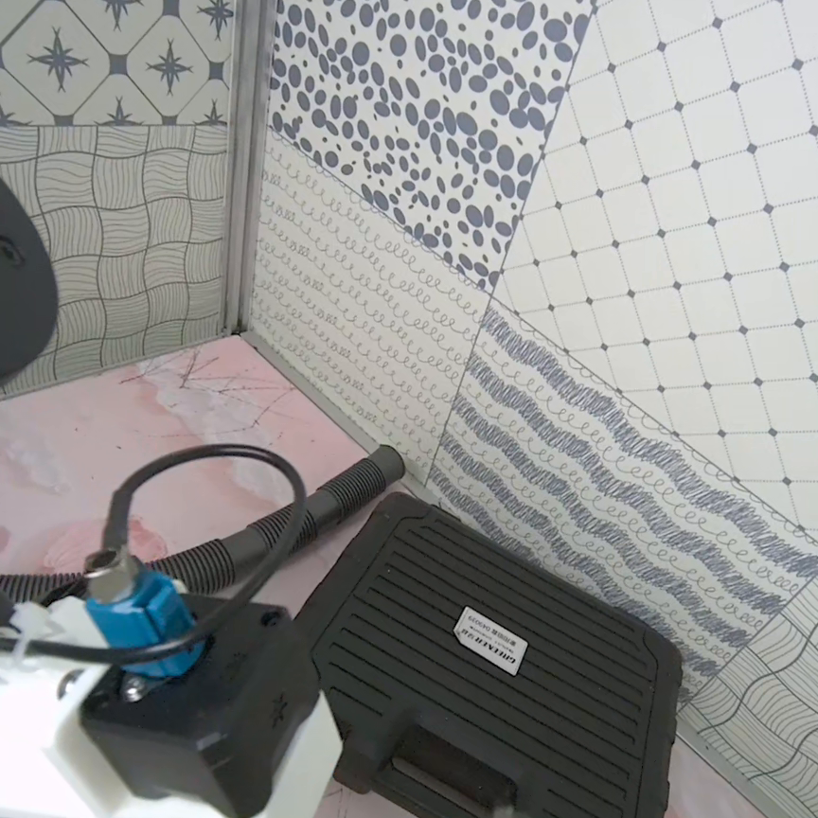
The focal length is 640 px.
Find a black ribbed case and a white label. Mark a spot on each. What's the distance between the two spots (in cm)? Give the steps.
Black ribbed case: pixel (468, 736), depth ≈ 54.1 cm
White label: pixel (481, 633), depth ≈ 61.6 cm
Offset across the image ≈ 6.7 cm
Depth offset = 61.6 − 54.1 = 7.5 cm
Straight-line distance = √(offset across the image² + depth offset²) = √(6.7² + 7.5²) = 10.1 cm
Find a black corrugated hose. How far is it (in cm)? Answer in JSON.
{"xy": [216, 562], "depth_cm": 61.3}
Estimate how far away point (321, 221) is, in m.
0.80
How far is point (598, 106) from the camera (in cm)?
55.2
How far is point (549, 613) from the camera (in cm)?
66.2
